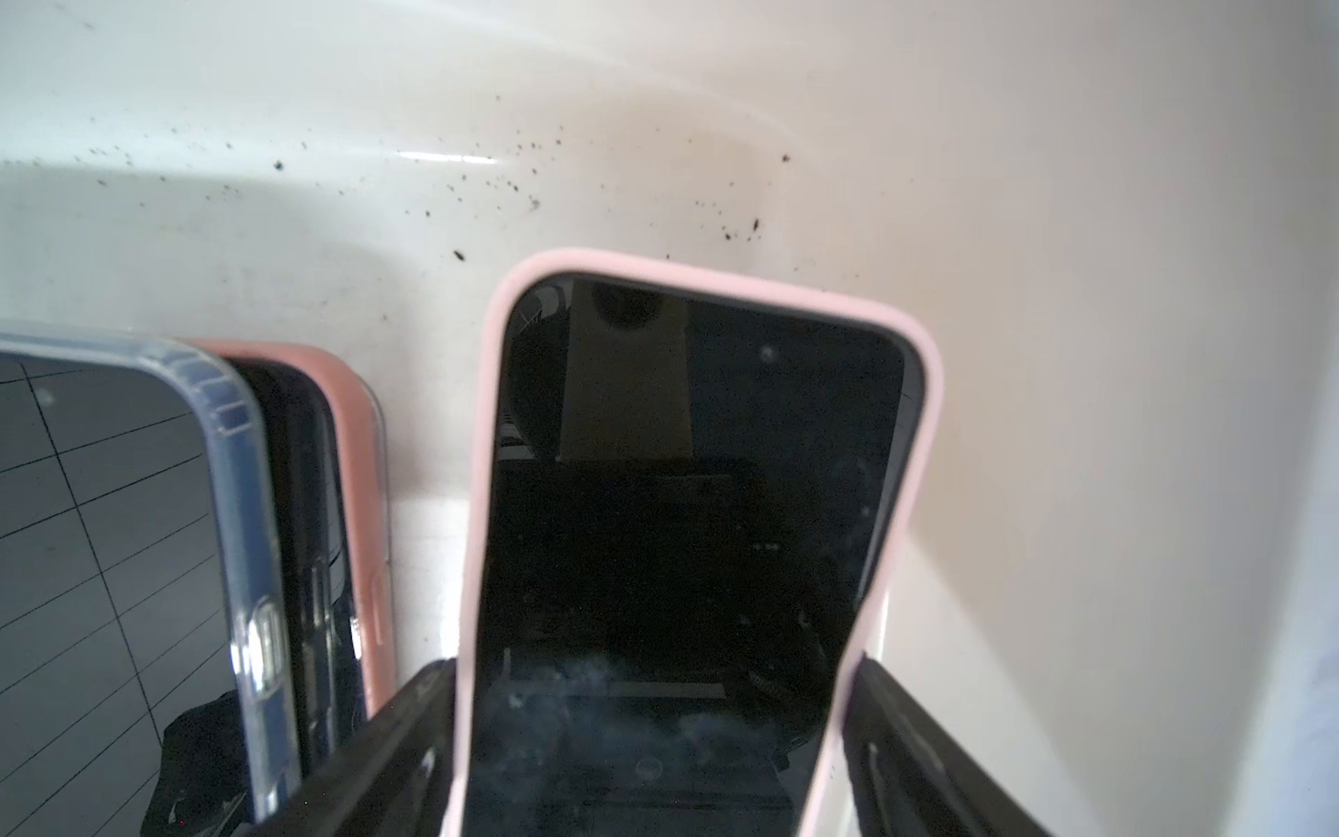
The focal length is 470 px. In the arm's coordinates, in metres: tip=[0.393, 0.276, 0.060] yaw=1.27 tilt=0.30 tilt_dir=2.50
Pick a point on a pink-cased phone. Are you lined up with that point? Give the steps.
Pink-cased phone: pixel (356, 411)
Spot straight below the gripper: (655, 686)
Gap right in the image ≈ -0.064 m
Gap up in the image ≈ 0.049 m
Image right, in the arm's axes = (cos(yaw), sin(yaw)) = (cos(1.27), sin(1.27)) = (0.296, 0.955)
Image up, in the arm's axes = (-sin(yaw), cos(yaw)) = (-0.955, 0.296)
Move = gap right · image right + gap up · image up = -0.064 · (0.296, 0.955) + 0.049 · (-0.955, 0.296) = (-0.066, -0.047) m
New position = tip + move = (0.393, 0.276) + (-0.066, -0.047) = (0.327, 0.229) m
Distance to move = √((-0.066)² + (-0.047)²) = 0.081 m
Lined up (within 0.02 m)? 0.081 ≥ 0.02, so no
